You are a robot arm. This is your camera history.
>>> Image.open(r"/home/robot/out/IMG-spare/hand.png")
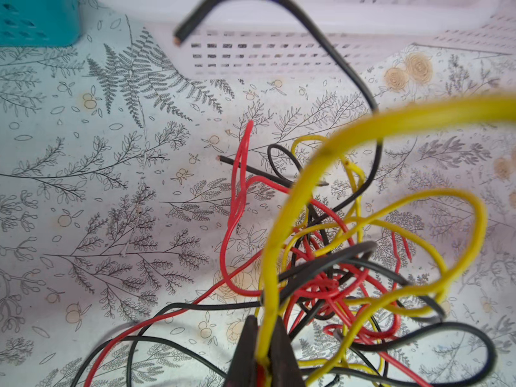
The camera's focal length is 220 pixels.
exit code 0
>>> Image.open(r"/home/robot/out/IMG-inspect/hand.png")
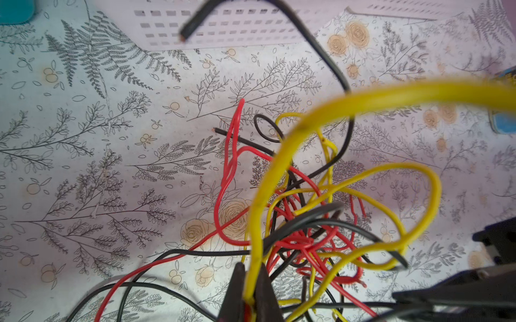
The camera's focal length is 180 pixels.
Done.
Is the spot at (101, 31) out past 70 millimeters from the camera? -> yes
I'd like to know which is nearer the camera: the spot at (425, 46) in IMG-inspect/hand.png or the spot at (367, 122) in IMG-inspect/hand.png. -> the spot at (367, 122) in IMG-inspect/hand.png
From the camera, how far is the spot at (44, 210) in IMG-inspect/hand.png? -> 153 millimeters
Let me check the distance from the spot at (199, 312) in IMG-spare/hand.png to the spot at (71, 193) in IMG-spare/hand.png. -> 138 millimeters
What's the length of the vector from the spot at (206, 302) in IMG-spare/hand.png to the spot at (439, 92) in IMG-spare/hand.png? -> 347 millimeters
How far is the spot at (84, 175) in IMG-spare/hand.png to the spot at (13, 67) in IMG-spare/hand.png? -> 100 millimeters
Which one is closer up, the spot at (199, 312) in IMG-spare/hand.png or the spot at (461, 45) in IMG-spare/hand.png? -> the spot at (199, 312) in IMG-spare/hand.png
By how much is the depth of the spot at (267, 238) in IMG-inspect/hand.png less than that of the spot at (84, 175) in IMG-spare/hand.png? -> 90 millimeters
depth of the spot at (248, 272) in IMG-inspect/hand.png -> 75 millimeters
